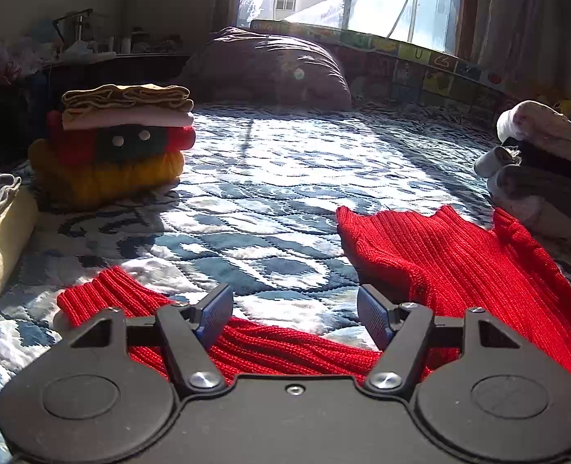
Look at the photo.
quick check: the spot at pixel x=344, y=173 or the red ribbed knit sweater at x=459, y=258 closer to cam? red ribbed knit sweater at x=459, y=258
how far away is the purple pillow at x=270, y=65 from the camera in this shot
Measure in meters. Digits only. 1.056
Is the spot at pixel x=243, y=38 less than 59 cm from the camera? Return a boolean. False
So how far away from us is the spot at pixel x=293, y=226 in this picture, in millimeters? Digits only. 328
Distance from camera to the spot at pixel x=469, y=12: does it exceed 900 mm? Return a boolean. True
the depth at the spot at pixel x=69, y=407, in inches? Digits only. 1.7
